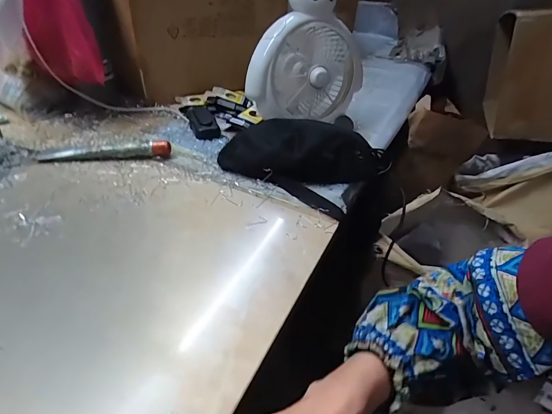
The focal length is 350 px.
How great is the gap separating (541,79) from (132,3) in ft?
3.240

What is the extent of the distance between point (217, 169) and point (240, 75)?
485 millimetres

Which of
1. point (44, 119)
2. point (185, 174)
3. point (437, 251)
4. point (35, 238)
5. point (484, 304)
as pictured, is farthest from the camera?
point (437, 251)

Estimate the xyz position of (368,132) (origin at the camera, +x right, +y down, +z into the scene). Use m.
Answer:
(0.212, -0.172, 0.791)

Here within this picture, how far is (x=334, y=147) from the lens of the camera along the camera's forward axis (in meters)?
0.563

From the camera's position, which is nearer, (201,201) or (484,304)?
(484,304)

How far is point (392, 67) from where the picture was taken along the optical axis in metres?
1.209

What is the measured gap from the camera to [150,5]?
2.664 feet

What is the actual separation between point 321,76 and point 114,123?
42.5 centimetres

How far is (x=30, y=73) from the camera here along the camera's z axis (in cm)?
66.0

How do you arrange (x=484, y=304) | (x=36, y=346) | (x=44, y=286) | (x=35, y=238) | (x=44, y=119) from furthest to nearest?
(x=44, y=119)
(x=35, y=238)
(x=44, y=286)
(x=36, y=346)
(x=484, y=304)

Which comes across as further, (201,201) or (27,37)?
(27,37)

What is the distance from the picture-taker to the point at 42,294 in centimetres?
40.2

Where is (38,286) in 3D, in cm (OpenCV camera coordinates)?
(-26.6, 9.0, 40.9)

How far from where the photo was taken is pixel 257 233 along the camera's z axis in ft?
1.643

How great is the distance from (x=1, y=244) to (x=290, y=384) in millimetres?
477

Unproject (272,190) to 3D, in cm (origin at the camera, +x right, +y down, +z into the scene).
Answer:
(-0.5, -2.7, 58.0)

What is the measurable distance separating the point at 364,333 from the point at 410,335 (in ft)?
0.129

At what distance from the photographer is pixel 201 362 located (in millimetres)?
350

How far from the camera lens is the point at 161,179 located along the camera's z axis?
59.2cm

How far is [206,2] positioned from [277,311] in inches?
26.03

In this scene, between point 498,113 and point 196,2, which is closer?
point 196,2

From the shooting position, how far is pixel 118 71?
76.5 centimetres
